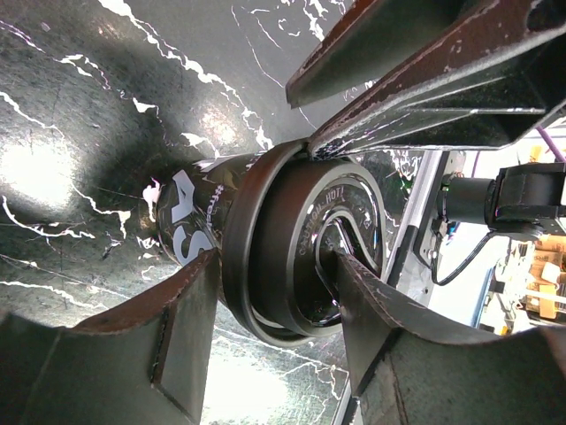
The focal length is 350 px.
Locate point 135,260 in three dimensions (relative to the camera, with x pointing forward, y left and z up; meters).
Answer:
(0.187, 0.081, -0.025)

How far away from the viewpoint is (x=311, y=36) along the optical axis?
0.875 feet

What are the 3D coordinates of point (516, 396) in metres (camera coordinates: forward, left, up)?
(0.042, -0.029, -0.022)

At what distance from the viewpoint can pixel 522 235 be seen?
1.306 feet

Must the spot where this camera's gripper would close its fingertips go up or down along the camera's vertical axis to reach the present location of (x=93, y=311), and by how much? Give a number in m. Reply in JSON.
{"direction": "down", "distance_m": 0.029}

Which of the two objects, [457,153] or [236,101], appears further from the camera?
[457,153]

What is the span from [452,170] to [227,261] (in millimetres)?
468

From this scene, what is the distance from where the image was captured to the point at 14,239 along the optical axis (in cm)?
14.7

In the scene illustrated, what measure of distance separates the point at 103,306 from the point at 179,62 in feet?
0.453

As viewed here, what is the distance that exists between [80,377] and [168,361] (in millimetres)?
30

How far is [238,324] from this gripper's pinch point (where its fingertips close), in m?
0.119

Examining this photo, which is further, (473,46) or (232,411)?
(232,411)

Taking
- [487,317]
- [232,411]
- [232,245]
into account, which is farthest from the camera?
[487,317]

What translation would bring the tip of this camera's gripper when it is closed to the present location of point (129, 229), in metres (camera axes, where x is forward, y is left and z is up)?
(0.034, 0.080, 0.012)

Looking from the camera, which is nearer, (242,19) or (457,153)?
(242,19)

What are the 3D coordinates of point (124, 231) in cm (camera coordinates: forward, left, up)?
(18.1, 8.4, -0.8)

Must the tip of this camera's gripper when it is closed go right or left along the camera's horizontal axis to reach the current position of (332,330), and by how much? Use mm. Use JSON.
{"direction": "right", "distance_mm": 21}

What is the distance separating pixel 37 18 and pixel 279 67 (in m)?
0.145

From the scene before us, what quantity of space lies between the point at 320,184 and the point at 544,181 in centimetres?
37.7

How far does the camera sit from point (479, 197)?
437mm

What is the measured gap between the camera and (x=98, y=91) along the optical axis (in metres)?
0.164

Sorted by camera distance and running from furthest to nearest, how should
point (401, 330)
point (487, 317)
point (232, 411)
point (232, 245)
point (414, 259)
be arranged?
point (487, 317), point (414, 259), point (232, 411), point (232, 245), point (401, 330)

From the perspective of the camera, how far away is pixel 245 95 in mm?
228

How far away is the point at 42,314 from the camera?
15.8 centimetres

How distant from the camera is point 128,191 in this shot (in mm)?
180

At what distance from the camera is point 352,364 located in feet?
0.382

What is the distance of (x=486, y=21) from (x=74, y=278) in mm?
190
